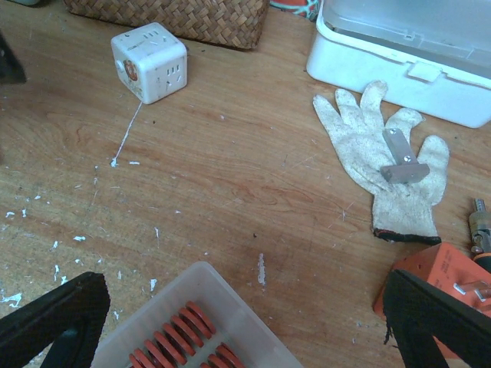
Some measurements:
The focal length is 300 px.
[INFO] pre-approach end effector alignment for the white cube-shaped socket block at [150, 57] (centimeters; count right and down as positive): [-9.9, -5.1]
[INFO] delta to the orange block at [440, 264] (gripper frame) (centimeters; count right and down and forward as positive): [+14.3, +8.0, +9.9]
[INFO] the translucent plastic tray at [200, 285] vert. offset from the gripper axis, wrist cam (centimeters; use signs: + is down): +7.7
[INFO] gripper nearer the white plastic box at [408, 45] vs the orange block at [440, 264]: orange block
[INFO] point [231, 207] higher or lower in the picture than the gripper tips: higher
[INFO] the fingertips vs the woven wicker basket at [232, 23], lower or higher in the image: lower
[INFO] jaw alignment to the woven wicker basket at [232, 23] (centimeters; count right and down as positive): [-2.0, -8.3]
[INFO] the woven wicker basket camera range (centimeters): 36.1
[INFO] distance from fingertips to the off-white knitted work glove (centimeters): 26.1
